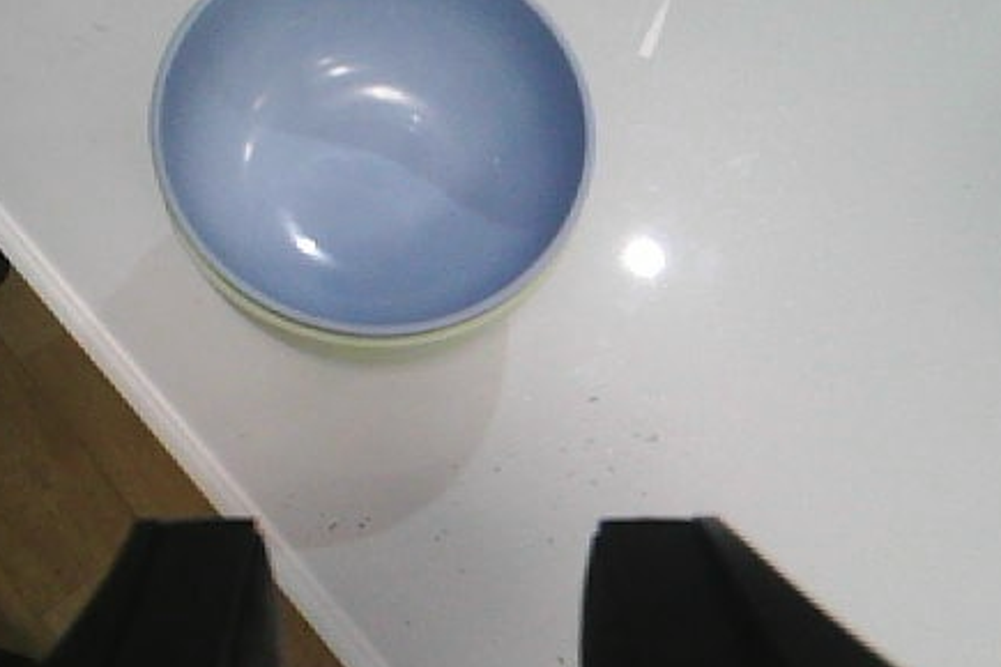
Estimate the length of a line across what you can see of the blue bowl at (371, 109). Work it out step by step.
True size: about 13.2 cm
Edge pixels: (196, 4), (539, 265)
Apparent size = sqrt((539 - 196)^2 + (265 - 4)^2) = 431 px
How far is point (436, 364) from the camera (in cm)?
38.6
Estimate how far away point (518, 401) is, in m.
0.382
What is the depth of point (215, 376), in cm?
37.9
